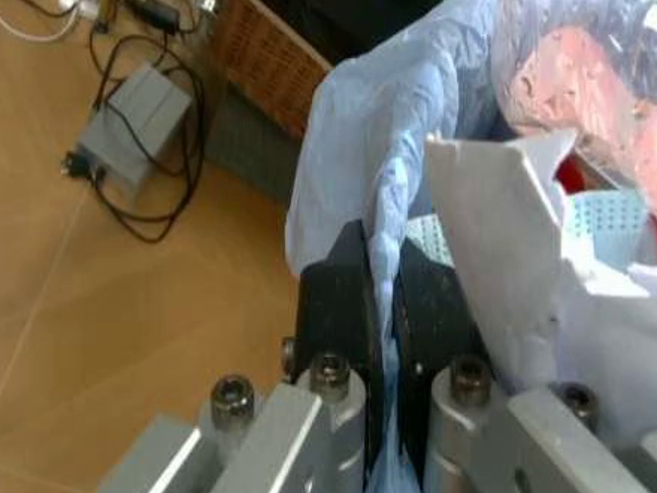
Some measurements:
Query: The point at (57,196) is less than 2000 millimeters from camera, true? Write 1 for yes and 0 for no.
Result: 1
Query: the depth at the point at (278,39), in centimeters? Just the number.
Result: 100.4
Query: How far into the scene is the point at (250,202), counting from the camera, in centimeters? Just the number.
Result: 113.5
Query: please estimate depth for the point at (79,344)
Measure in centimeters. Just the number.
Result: 82.4
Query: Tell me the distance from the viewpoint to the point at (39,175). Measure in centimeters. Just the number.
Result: 92.1
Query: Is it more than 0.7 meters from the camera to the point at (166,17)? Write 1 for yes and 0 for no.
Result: 1
